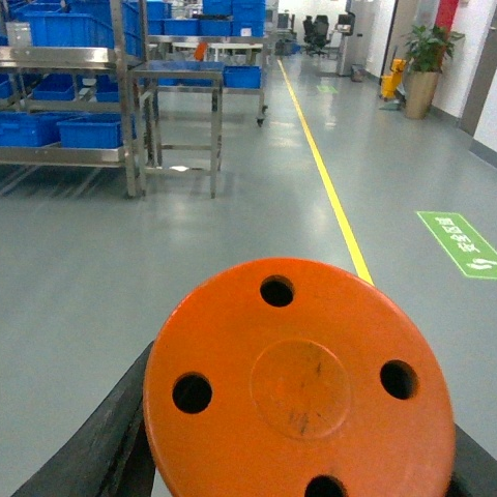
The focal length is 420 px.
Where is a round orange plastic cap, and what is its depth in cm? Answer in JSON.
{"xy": [292, 383], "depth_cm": 6.5}
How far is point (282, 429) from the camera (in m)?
0.064
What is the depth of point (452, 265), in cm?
208.1
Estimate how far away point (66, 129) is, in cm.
246.1
